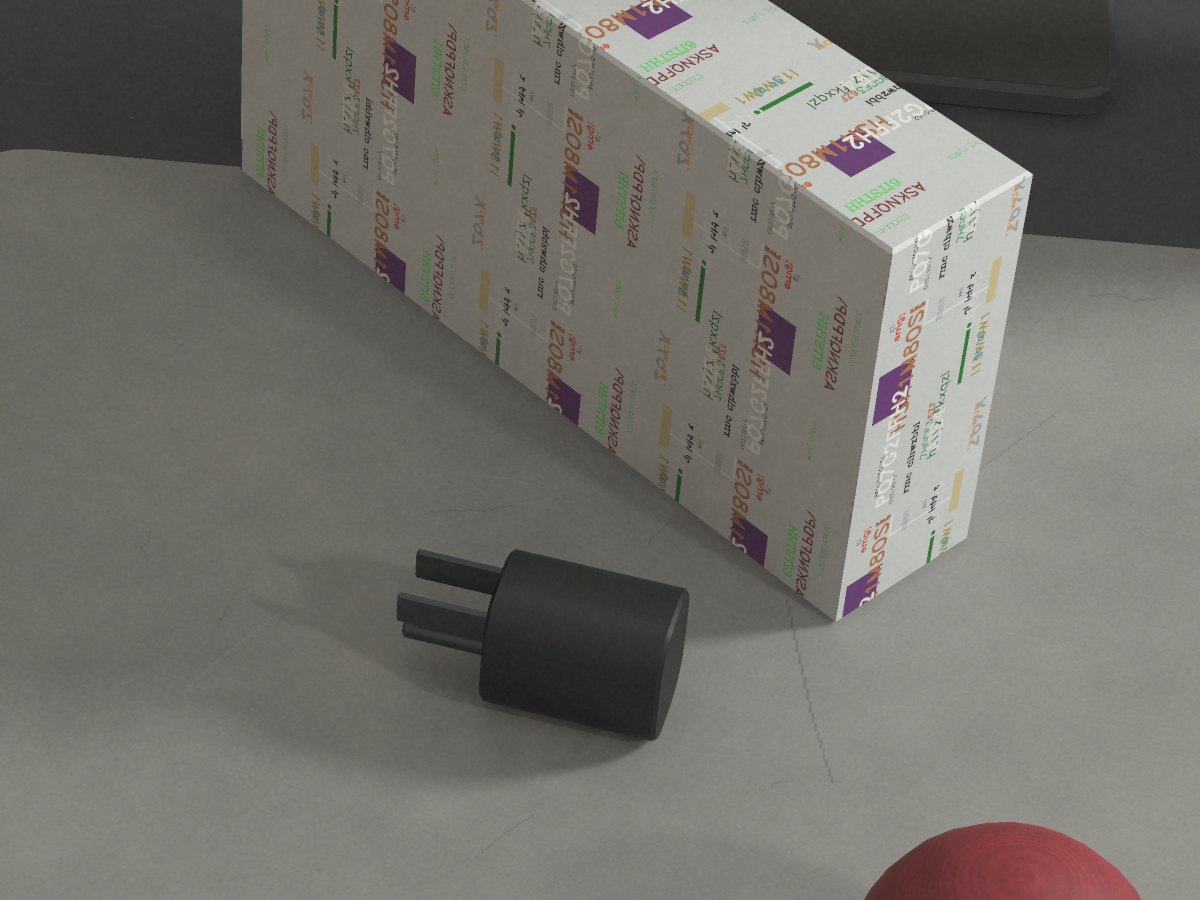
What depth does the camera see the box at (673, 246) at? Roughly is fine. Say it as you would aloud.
seven hundred eighty-one millimetres

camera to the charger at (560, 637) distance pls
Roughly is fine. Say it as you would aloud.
seven hundred fifty-one millimetres

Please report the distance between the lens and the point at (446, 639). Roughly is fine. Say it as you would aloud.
seven hundred seventy-one millimetres

